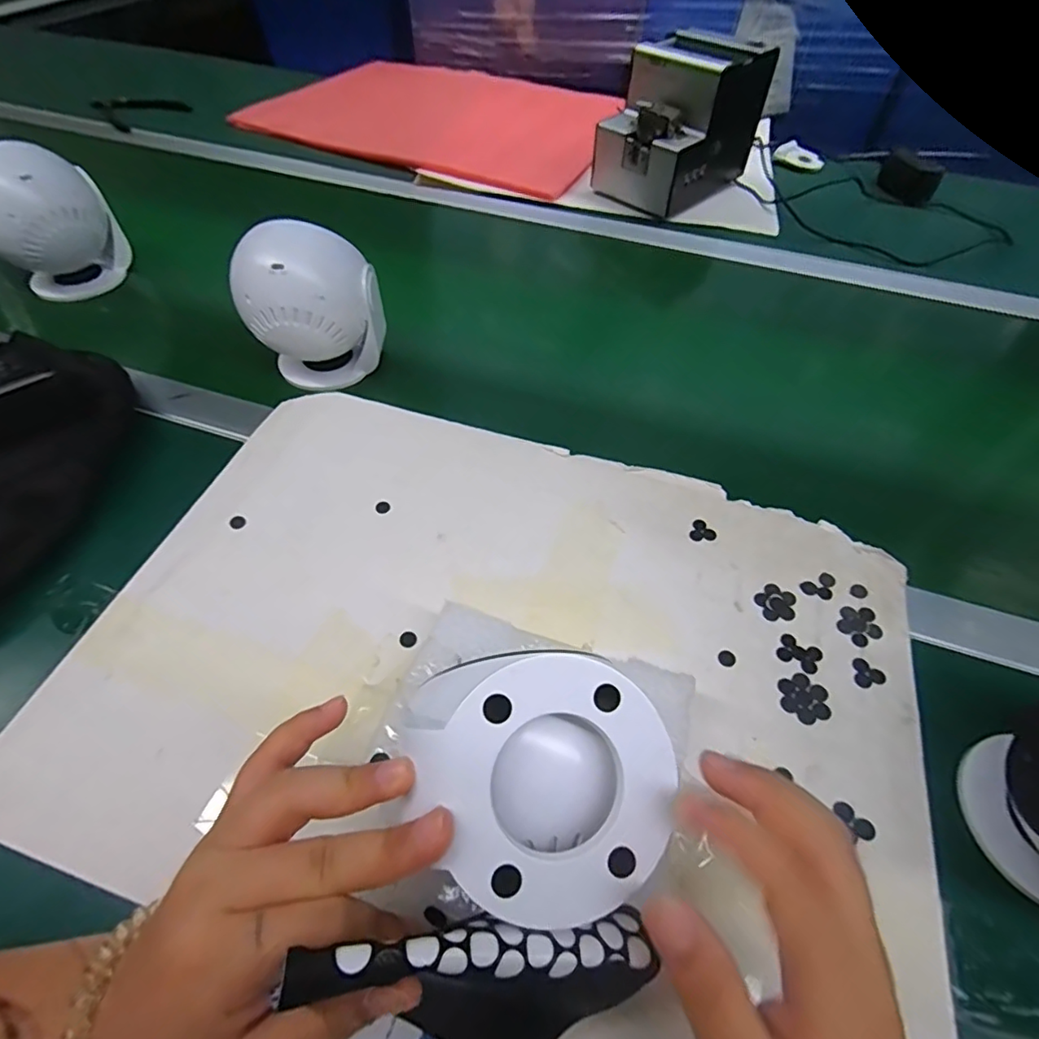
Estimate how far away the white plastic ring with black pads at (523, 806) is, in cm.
20.6
